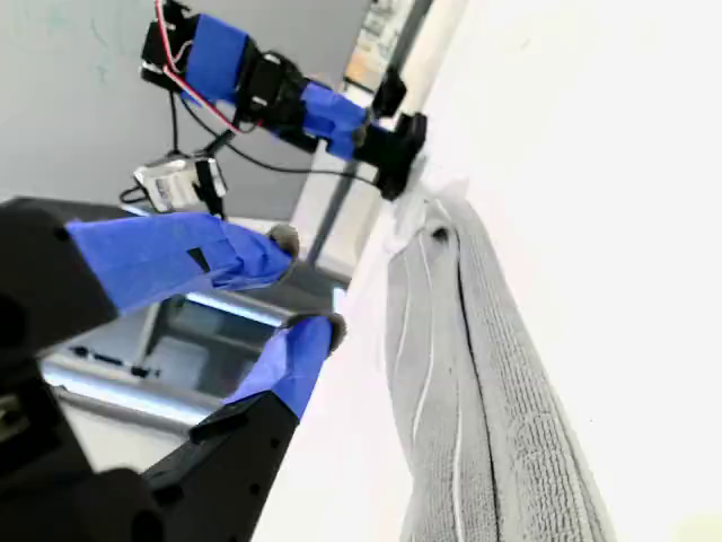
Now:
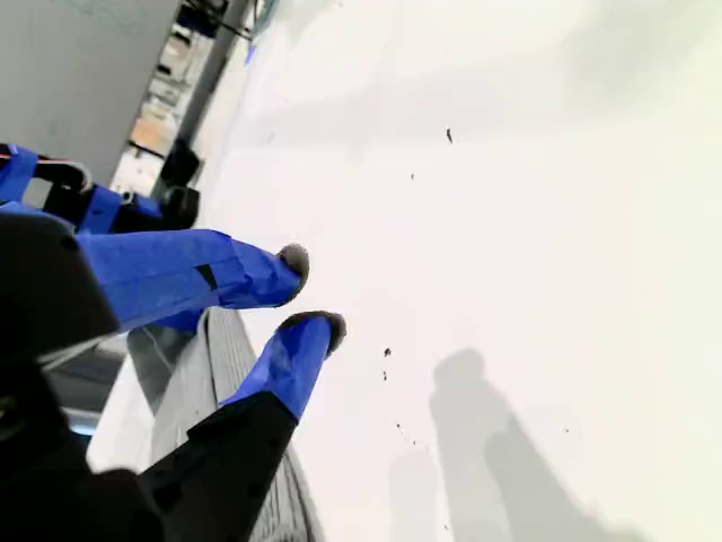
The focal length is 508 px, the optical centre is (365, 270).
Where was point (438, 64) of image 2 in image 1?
out of view
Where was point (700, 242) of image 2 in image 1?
out of view
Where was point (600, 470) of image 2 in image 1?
out of view
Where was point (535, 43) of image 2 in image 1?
out of view
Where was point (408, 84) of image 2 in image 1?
out of view
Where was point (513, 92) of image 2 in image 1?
out of view
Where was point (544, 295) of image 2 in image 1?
out of view
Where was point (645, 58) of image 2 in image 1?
out of view
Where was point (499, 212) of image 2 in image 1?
out of view
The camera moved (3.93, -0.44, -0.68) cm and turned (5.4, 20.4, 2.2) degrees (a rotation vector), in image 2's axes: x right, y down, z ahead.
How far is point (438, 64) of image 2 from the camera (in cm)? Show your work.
Match in image 1: out of view, so can't triangulate
Depth by eye ≈ 17.9 cm
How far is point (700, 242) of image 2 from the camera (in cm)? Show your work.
Match in image 1: out of view, so can't triangulate
Depth by eye ≈ 8.8 cm
